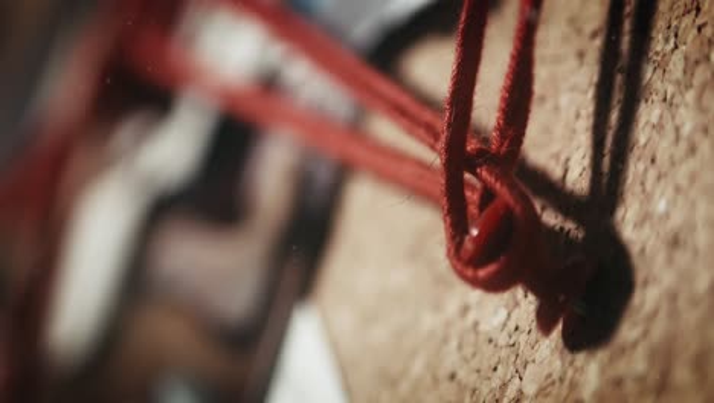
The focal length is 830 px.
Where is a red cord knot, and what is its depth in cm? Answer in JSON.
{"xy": [496, 232], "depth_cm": 6.6}
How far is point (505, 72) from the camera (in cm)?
6.7
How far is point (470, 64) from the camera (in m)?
0.065
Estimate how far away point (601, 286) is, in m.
0.066
